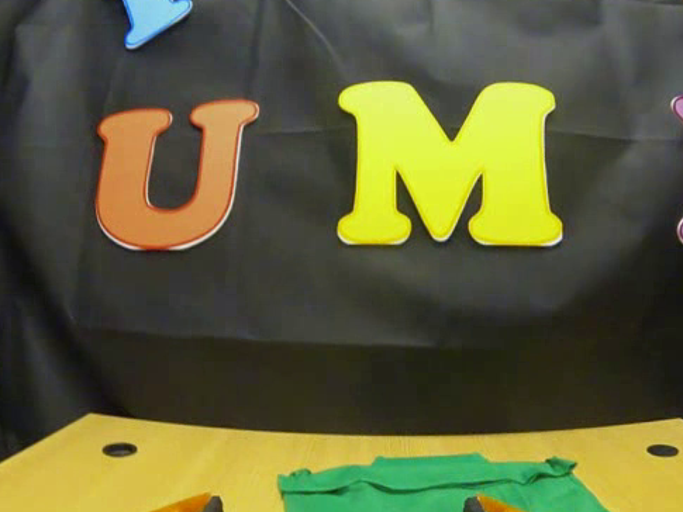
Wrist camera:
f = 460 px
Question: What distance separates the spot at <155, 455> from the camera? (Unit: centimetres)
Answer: ~52.8 cm

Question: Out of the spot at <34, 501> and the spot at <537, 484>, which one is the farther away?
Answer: the spot at <537, 484>

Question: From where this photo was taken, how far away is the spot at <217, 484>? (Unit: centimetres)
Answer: ~46.6 cm

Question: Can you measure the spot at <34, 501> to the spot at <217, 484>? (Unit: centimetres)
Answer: ~23.3 cm

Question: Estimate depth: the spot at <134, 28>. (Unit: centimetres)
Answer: ~70.4 cm

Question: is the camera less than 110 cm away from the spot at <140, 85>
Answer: yes

